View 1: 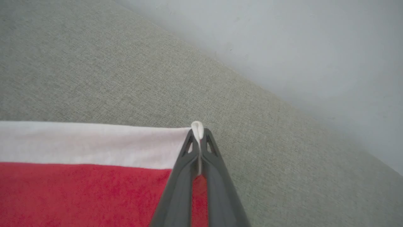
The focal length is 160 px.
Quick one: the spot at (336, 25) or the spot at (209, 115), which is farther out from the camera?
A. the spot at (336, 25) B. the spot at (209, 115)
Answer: A. the spot at (336, 25)
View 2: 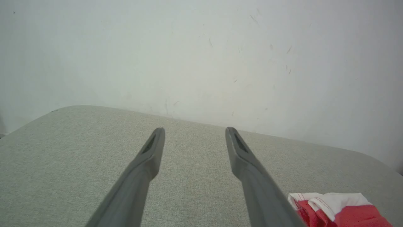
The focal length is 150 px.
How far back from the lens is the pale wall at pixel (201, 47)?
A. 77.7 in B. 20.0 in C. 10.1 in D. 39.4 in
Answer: B. 20.0 in
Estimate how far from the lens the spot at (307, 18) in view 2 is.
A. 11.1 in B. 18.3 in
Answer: B. 18.3 in
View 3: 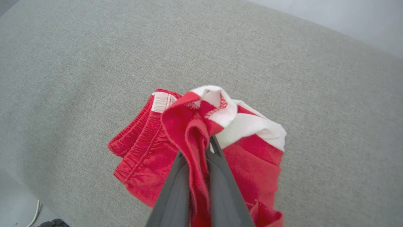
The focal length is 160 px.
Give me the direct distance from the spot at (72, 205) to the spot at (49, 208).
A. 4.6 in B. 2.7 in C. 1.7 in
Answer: C. 1.7 in
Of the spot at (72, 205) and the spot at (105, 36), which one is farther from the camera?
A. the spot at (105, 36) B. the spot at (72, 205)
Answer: A. the spot at (105, 36)
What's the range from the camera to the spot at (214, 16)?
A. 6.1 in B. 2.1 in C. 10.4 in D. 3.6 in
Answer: C. 10.4 in
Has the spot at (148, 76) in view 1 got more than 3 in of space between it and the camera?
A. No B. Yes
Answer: B. Yes
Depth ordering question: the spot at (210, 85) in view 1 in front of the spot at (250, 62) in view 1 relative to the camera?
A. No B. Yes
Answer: B. Yes
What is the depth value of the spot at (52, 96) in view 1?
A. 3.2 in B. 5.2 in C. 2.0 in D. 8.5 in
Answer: B. 5.2 in
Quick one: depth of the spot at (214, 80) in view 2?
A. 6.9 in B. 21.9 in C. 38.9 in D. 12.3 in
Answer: B. 21.9 in
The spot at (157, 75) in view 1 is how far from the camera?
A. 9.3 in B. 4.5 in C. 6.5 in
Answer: C. 6.5 in
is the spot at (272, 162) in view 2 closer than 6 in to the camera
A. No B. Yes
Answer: A. No
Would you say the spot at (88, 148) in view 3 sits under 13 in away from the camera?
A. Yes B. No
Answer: A. Yes
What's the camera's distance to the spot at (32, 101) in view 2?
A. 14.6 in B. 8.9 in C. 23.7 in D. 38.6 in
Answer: C. 23.7 in
